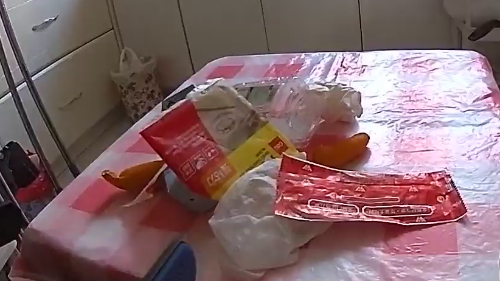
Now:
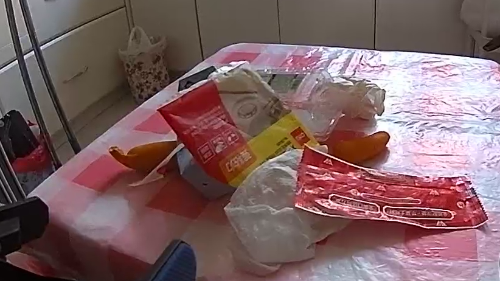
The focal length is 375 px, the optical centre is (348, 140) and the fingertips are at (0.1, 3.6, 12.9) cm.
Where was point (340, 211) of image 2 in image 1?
[320, 215]
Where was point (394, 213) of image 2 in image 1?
[373, 213]
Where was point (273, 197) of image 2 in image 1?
[254, 207]
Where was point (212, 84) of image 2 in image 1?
[190, 103]
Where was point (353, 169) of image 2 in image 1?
[332, 173]
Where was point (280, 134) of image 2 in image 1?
[258, 145]
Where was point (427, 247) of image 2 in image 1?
[407, 243]
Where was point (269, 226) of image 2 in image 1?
[252, 235]
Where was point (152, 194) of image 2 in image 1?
[144, 213]
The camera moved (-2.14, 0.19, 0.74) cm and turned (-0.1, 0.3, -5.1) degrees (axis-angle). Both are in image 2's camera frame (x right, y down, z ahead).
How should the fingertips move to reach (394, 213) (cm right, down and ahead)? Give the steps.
In image 1: (373, 213)
Lens distortion: small
With the camera's turn undone = (373, 213) rotated by (0.1, -0.3, 5.1) degrees = (364, 214)
Disparity in x = 364 − 394 = -30 px
Pixels from centre = 364 − 348 = 16 px
Depth = (focal length × move right − pixels from centre × move ahead) / disparity = (375 × (-2.14) − 16 × 0.74) / (-30) = (-802.5 − 11.84) / (-30) = -814.34 / (-30) = 27.1 cm
Right of the camera = (x − centre x) × depth / focal length = (394 − 348) × 27.1 / 375 = 3.3 cm
Down from the camera = (y − centre y) × depth / focal length = (213 − 140) × 27.1 / 375 = 5.3 cm
Offset = (right, down, depth) − fingertips = (3.3, 5.3, 27.1) − (0.1, 3.6, 12.9) = (3.2, 1.7, 14.2) cm
Between the fingers? no
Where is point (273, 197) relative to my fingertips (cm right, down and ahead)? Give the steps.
In image 1: (254, 207)
Lens distortion: small
With the camera's turn undone = (254, 207) rotated by (0.1, -0.3, 5.1) degrees = (246, 198)
Disparity in x = 246 − 273 = -27 px
Pixels from centre = 246 − 348 = -102 px
Depth = (focal length × move right − pixels from centre × move ahead) / disparity = (375 × (-2.14) − (-102) × 0.74) / (-27) = (-802.5 − (-75.48)) / (-27) = -727.02 / (-27) = 26.9 cm
Right of the camera ≈ -5.5 cm
Down from the camera ≈ 4.2 cm
Offset = (right, down, depth) − fingertips = (-5.5, 4.2, 26.9) − (0.1, 3.6, 12.9) = (-5.6, 0.6, 14.0) cm
Between the fingers? no
